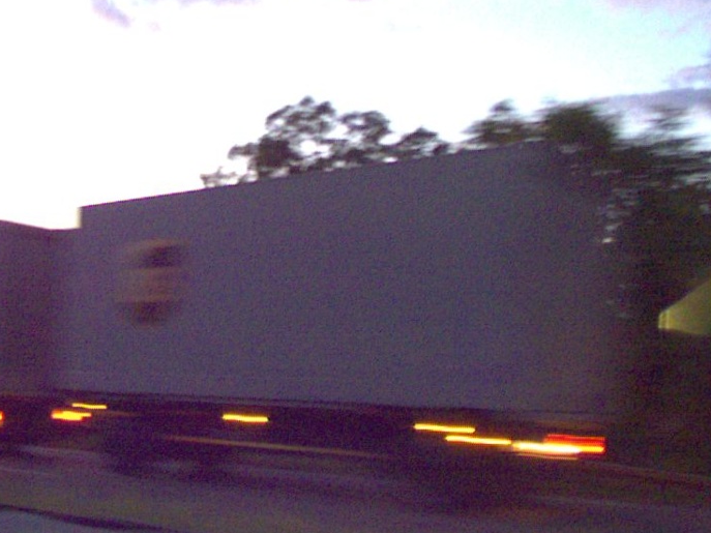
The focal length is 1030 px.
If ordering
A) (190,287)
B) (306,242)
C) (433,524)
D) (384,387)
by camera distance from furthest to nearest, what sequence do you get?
1. (190,287)
2. (306,242)
3. (384,387)
4. (433,524)

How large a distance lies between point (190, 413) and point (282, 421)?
172 cm

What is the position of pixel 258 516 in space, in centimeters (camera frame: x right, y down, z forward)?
(-99, 250, 1054)

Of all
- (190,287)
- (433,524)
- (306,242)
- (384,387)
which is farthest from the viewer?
(190,287)

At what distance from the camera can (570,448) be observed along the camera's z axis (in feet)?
37.5

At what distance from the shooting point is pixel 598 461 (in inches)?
471

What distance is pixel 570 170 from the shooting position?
1120cm

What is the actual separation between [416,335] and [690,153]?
731 centimetres

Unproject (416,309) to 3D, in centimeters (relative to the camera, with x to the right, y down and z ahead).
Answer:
(64, 48, 1196)

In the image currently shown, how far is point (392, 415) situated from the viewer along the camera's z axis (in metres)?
13.0

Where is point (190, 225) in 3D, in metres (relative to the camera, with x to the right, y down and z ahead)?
(-2.23, -0.55, 13.97)

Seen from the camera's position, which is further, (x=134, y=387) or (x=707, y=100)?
(x=707, y=100)

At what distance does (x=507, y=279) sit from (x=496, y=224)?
2.00ft

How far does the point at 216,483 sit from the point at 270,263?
3.08 metres

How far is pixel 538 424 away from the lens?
471 inches

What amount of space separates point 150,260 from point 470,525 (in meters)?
5.94

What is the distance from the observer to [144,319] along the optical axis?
14.3m

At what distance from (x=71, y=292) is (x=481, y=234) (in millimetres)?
7858

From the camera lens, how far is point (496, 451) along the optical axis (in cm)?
1135

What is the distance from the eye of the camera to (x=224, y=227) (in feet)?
44.8

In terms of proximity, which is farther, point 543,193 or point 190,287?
point 190,287

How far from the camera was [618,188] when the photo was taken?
11.8m

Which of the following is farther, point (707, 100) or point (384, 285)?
point (707, 100)
